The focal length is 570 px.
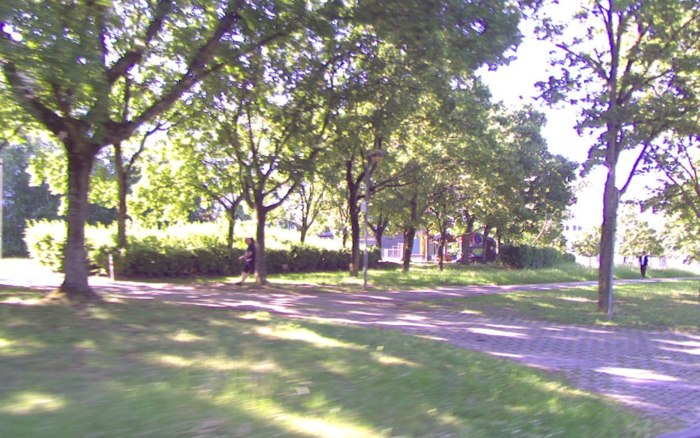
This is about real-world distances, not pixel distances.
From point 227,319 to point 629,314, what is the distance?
9.66m

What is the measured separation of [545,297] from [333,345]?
11.6 metres

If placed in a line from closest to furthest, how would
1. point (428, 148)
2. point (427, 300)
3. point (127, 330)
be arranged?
point (127, 330)
point (427, 300)
point (428, 148)

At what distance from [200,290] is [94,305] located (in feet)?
19.5

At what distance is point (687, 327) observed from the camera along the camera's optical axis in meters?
12.1

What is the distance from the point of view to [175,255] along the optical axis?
23.1m

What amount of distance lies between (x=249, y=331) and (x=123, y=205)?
15.1 meters

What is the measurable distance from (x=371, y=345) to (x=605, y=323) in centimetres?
674

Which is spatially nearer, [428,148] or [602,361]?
[602,361]

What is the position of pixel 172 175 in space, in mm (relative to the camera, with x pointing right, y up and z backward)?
(-8700, 2057, -27469)

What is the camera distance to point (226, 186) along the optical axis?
27550mm

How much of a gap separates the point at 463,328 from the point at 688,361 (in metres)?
3.63

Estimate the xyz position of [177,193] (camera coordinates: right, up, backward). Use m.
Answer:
(-8.45, 1.19, -27.29)

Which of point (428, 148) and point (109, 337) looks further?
point (428, 148)

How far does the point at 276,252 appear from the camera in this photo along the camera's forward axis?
30061 mm

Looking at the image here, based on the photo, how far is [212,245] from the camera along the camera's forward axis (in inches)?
1031

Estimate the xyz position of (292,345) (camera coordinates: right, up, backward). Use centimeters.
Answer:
(-76, -159, -732)

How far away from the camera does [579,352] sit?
9.07 m

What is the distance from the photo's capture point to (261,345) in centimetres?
741

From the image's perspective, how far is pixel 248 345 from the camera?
24.1 ft

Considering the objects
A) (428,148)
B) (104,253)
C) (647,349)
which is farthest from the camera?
(428,148)

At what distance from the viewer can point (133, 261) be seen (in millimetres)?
21130

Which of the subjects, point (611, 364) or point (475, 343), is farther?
point (475, 343)
